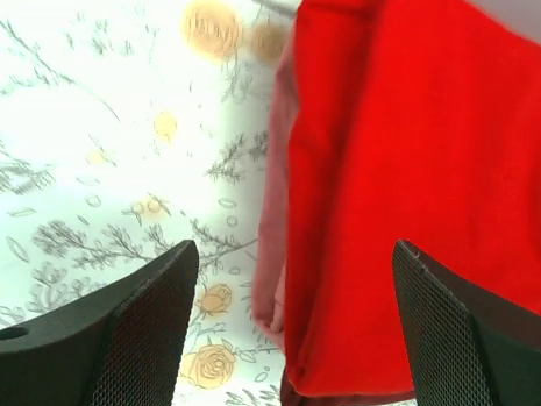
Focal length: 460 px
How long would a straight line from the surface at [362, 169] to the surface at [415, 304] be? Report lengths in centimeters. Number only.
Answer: 9.9
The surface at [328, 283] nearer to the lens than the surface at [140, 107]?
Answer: yes
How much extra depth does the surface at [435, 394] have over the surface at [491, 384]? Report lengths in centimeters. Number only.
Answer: 3.0
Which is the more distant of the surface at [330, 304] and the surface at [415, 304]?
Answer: surface at [330, 304]
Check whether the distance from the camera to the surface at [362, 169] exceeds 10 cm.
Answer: yes
